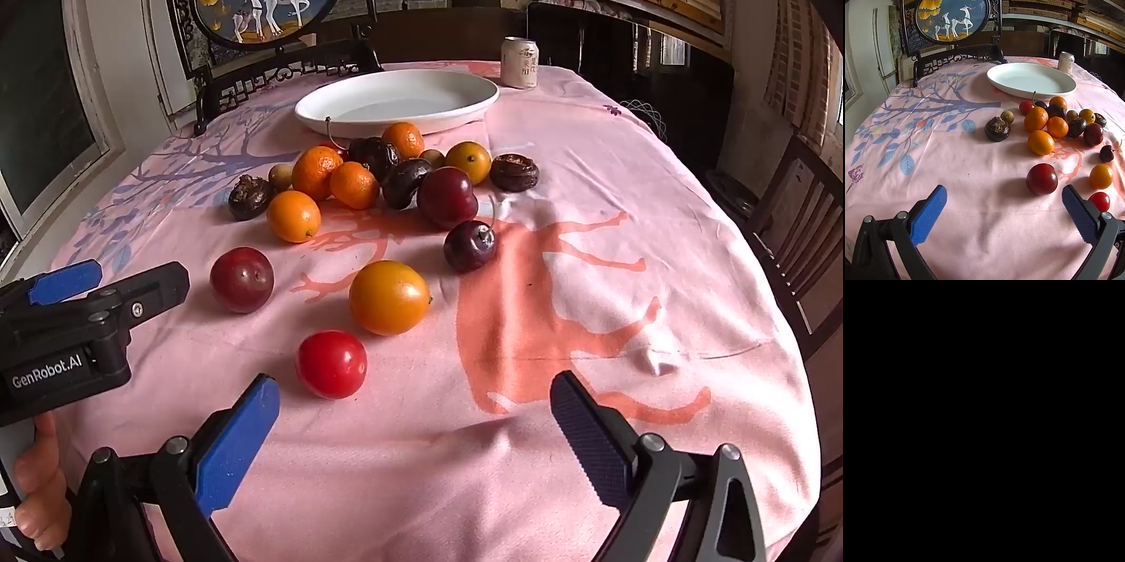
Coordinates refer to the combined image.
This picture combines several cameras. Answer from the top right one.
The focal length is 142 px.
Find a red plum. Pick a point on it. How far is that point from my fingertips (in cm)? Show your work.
Where the fingertips would meet: pixel (1003, 182), depth ≈ 13.1 cm
Red plum: pixel (1042, 179), depth ≈ 14.9 cm
Ahead = object depth - fingertip depth = 14.9 - 13.1 = 1.8 cm
Right of the fingertips ≈ 4.2 cm
Down from the fingertips ≈ 0.2 cm
Distance = sqrt(ahead^2 + right^2 + down^2) = sqrt(1.8^2 + 4.2^2 + 0.2^2) = 4.6 cm
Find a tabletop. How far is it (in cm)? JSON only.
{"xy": [969, 218], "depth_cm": 14.4}
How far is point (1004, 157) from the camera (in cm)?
20.5
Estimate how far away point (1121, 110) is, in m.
0.31
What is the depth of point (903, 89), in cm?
41.2
